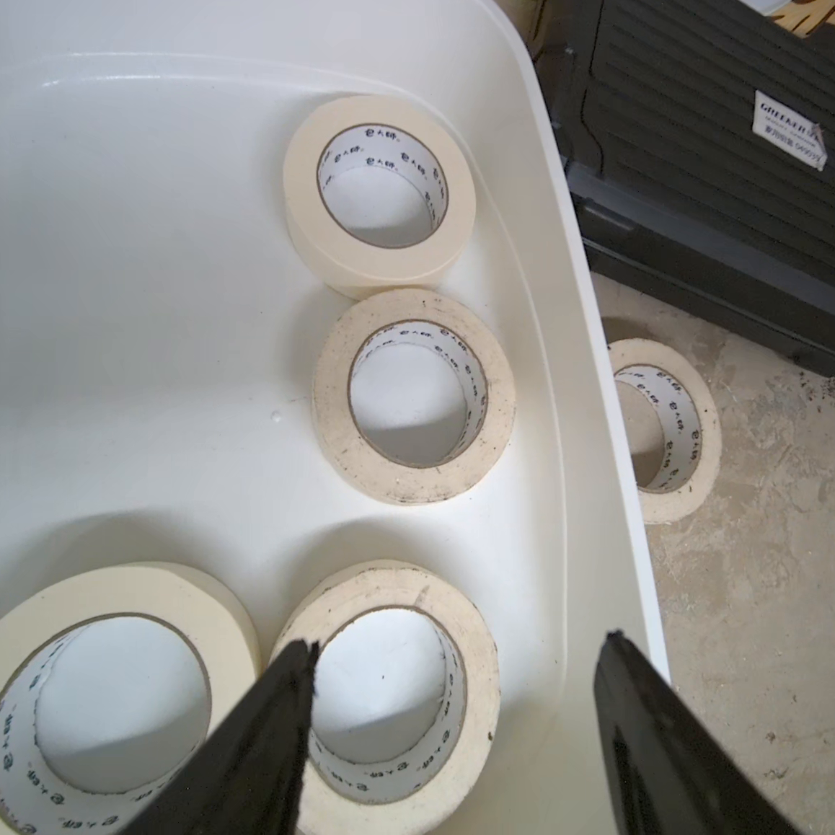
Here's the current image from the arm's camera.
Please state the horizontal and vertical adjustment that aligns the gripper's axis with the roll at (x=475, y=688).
Right: 0.2in, down: 5.8in
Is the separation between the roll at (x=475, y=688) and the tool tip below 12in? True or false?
True
